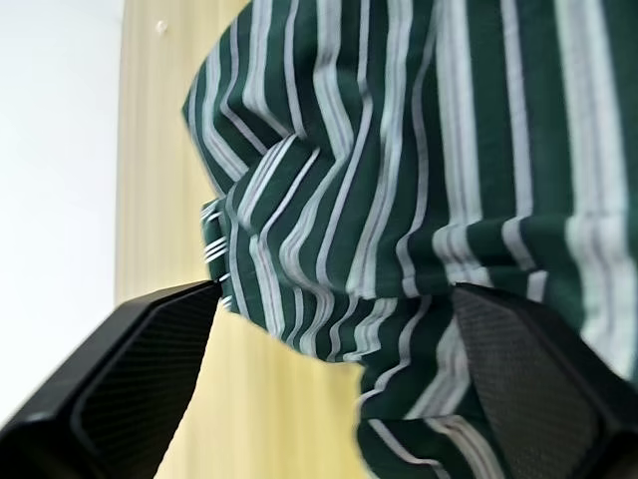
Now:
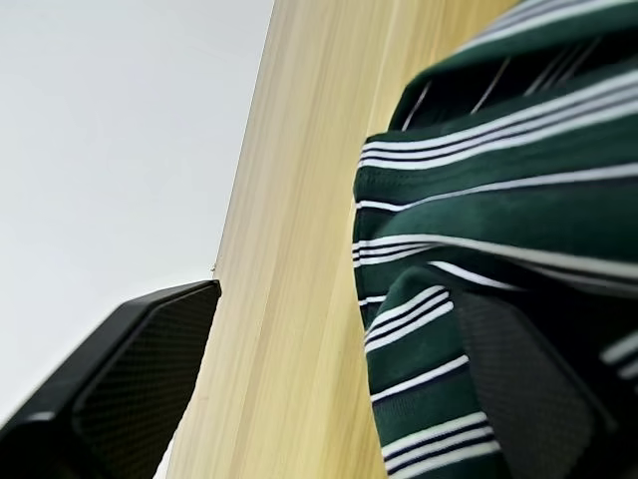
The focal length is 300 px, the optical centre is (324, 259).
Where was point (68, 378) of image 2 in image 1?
on the gripper
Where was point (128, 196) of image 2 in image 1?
[4, 274]
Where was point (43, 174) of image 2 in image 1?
out of view
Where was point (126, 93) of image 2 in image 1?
out of view
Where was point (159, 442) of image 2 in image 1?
on the gripper
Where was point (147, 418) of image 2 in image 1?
on the gripper
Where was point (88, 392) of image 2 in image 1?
on the gripper
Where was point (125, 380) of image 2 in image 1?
on the gripper
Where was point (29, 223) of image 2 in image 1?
out of view
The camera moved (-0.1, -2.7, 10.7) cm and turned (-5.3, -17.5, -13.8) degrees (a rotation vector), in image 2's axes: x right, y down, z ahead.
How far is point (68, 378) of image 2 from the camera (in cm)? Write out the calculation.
Match in image 1: it moves with the camera, so can't triangulate
Estimated depth ≈ 5.0 cm
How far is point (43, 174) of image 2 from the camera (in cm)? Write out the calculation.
Match in image 1: out of view, so can't triangulate
Estimated depth ≈ 54.4 cm
